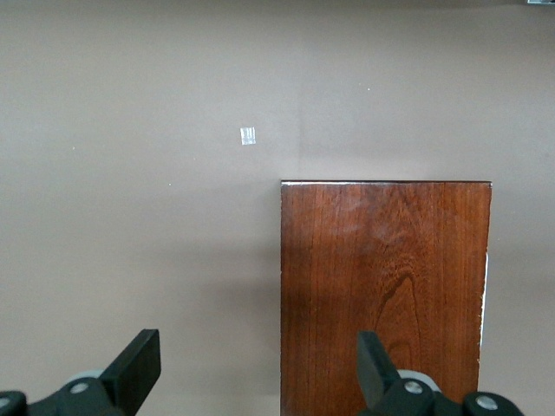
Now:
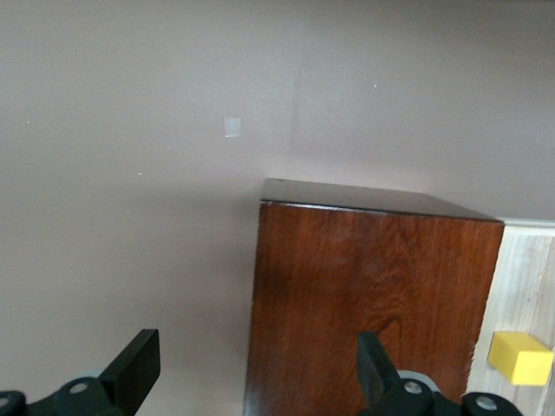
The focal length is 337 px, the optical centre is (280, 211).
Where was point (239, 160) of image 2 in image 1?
[256, 164]
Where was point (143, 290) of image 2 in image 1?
[177, 290]
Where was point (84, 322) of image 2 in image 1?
[125, 325]
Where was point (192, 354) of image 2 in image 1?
[226, 348]
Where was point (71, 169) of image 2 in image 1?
[110, 185]
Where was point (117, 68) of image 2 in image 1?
[147, 95]
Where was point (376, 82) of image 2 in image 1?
[369, 86]
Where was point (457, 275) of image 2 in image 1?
[456, 231]
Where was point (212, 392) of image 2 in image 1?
[246, 385]
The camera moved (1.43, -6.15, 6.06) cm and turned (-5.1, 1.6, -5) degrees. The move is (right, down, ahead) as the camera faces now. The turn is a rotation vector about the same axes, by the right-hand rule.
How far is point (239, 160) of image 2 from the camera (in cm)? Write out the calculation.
Same point in image 1: (256, 164)
Lens distortion: small
With the camera's turn undone = (256, 164) rotated by (5.1, -1.6, 5) degrees = (252, 130)
Disparity in y = 130 - 160 = -30 px
Pixels from centre = 130 - 211 = -81 px
Depth = (focal length × move down - pixels from centre × move ahead) / disparity = (337 × (-6.15) - (-81) × 6.06) / (-30) = (-2072.55 - (-490.86)) / (-30) = -1581.69 / (-30) = 52.7 cm
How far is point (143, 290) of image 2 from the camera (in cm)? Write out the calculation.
Same point in image 1: (177, 290)
Lens distortion: small
With the camera's turn undone = (177, 290) rotated by (5.1, -1.6, 5) degrees = (163, 250)
Disparity in y = 250 - 290 = -40 px
Pixels from centre = 250 - 211 = 39 px
Depth = (focal length × move down - pixels from centre × move ahead) / disparity = (337 × (-6.15) - 39 × 6.06) / (-40) = (-2072.55 - 236.34) / (-40) = -2308.89 / (-40) = 57.7 cm
